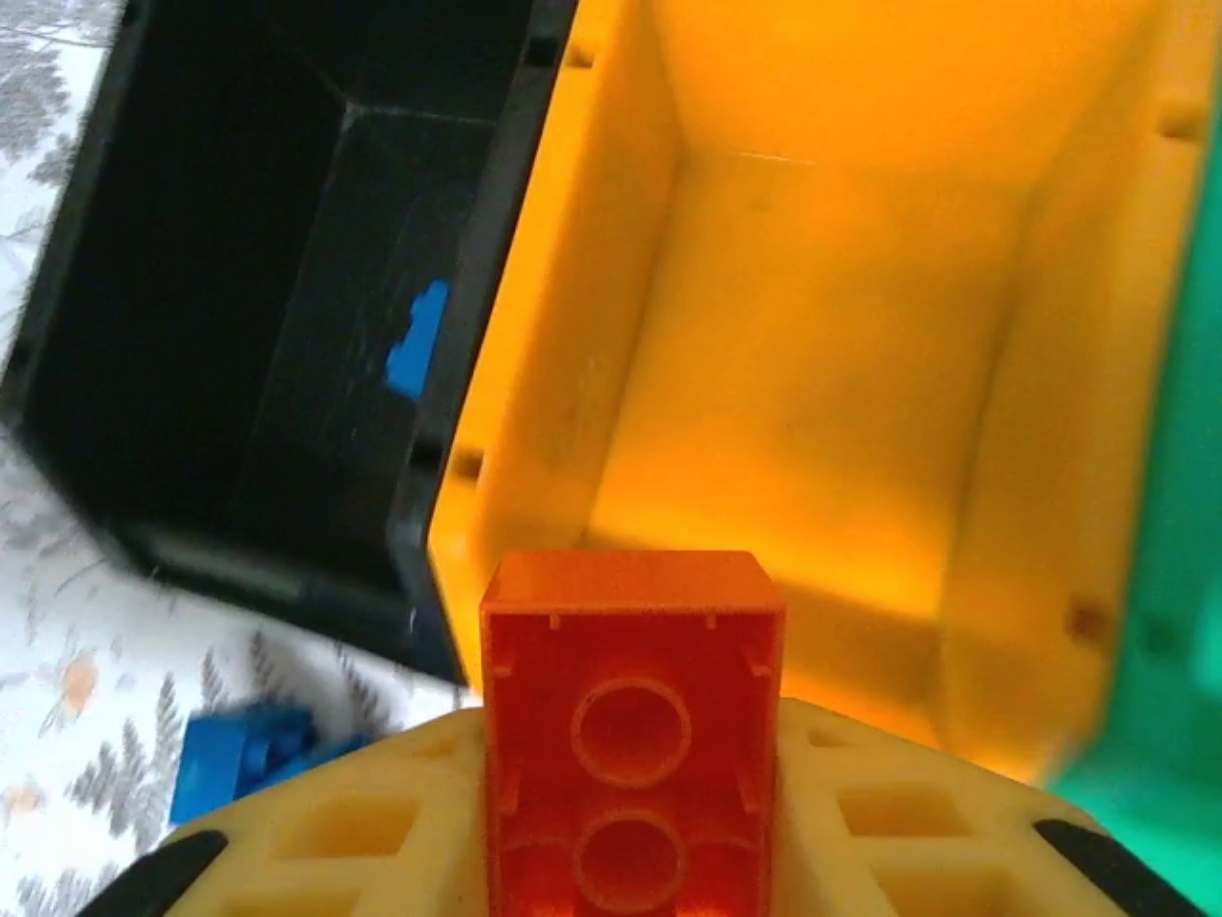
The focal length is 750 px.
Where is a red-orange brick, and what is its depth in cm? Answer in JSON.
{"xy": [631, 726], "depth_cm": 7.5}
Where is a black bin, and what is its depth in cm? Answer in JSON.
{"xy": [230, 287], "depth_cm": 22.5}
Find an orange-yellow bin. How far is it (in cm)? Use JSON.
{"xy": [821, 402], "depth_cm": 20.8}
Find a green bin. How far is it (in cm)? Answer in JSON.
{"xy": [1165, 746], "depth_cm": 11.6}
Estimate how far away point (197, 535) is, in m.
0.201
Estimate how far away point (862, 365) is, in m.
0.207
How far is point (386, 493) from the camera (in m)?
0.234
